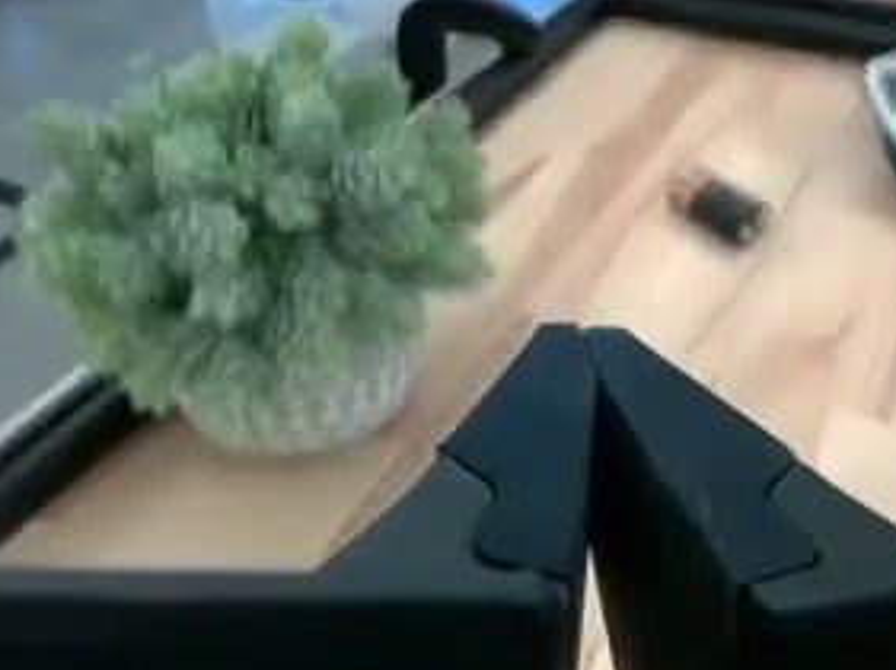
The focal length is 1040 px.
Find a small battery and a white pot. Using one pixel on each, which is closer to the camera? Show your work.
Small battery: at (706, 199), depth ≈ 50.3 cm
White pot: at (314, 413), depth ≈ 34.6 cm
Depths: 34.6 < 50.3
Answer: white pot
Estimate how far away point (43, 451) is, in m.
0.359
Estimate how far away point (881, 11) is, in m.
0.704
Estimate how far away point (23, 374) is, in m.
1.805
